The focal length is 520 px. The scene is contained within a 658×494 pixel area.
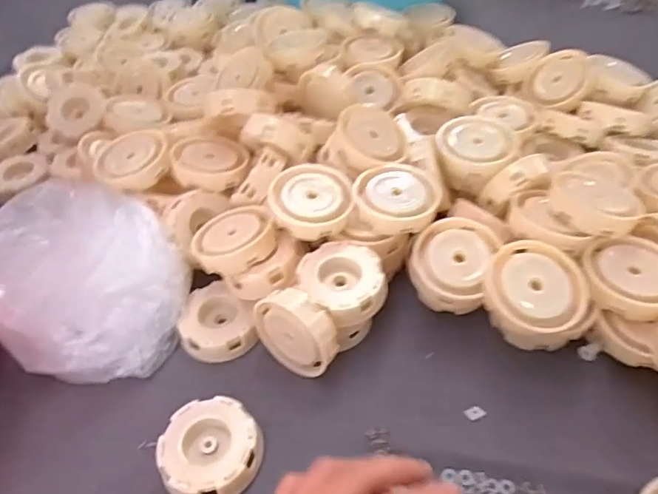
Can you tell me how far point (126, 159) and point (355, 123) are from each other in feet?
0.68

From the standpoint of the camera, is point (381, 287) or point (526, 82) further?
point (526, 82)

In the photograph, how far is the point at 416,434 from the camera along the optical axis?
1.186ft

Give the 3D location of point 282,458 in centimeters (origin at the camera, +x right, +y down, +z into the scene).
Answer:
(-3.3, 14.8, 36.1)

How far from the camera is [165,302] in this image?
15.96 inches

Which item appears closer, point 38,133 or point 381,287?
point 381,287

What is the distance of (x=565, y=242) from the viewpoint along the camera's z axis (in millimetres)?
386

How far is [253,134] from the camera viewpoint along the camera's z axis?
1.503ft

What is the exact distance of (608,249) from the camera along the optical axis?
1.255 feet

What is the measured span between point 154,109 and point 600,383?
1.577ft

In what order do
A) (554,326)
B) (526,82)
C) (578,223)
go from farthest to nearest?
1. (526,82)
2. (578,223)
3. (554,326)

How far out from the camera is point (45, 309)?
0.35 m

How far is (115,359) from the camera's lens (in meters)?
0.40

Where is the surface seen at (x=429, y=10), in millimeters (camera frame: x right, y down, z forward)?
(133, -312, 684)

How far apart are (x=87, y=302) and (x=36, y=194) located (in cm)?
10.7

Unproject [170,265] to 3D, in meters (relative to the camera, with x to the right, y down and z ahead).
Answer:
(-0.126, 0.014, 0.410)

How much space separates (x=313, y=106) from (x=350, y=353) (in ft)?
0.87

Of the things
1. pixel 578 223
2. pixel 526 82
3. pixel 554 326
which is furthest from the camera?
pixel 526 82

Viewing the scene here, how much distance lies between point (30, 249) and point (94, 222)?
0.06m

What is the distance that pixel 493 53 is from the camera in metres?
0.59

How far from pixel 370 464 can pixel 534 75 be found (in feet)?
1.50

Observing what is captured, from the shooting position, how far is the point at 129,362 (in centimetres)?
38.8

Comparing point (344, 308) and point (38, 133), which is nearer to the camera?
point (344, 308)
